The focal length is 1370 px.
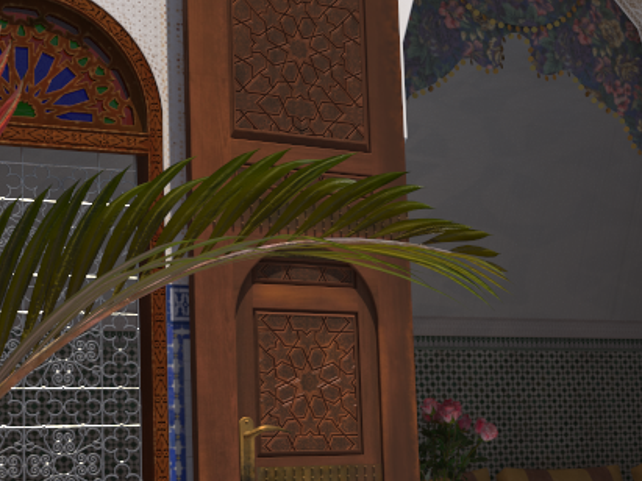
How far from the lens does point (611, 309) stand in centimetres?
644

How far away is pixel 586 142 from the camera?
21.6 feet

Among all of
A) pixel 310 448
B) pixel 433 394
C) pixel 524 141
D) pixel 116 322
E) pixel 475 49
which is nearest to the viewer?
pixel 310 448

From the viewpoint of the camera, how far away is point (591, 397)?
20.7 ft

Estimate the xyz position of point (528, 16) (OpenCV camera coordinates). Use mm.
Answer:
(628, -674, 4132)

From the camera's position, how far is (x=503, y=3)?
411cm

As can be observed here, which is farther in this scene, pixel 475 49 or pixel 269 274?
pixel 475 49

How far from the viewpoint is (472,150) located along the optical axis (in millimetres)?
6339

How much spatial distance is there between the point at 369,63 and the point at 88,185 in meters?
1.22

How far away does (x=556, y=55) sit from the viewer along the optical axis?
13.6 ft

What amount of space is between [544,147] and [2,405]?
2752 mm

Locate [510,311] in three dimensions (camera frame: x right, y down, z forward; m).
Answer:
(0.87, 0.33, 6.24)

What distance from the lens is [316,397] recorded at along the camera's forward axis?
130 inches

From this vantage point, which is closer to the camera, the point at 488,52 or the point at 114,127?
the point at 114,127

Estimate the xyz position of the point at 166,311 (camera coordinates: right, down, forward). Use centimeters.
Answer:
(-36, 17, 327)

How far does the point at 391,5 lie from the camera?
11.8 feet

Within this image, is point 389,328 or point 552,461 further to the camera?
point 552,461

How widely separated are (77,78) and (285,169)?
911 mm

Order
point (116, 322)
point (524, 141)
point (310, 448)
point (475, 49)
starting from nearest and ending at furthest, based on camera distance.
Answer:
1. point (310, 448)
2. point (475, 49)
3. point (116, 322)
4. point (524, 141)

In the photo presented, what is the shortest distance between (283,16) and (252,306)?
2.41 ft

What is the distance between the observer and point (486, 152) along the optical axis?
6.37 m

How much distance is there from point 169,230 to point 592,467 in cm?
407

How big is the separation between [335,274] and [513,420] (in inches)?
117
